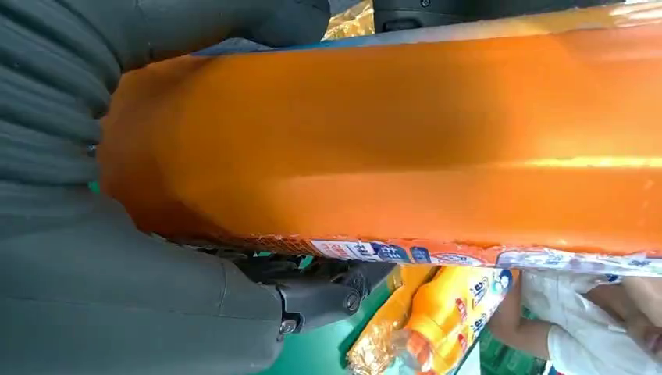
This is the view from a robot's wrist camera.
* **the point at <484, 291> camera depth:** 19.8 inches
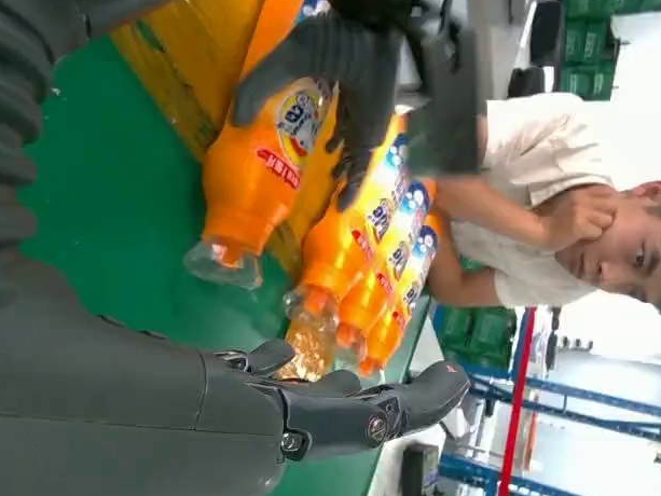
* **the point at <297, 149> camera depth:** 15.8 inches
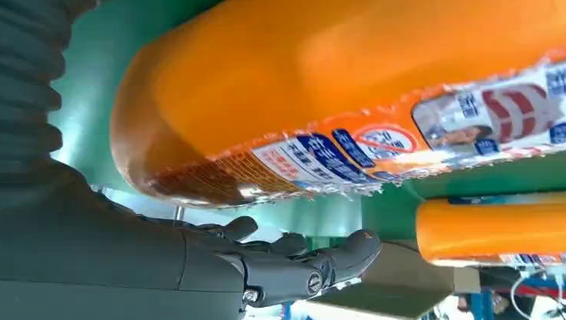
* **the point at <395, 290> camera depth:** 24.8 inches
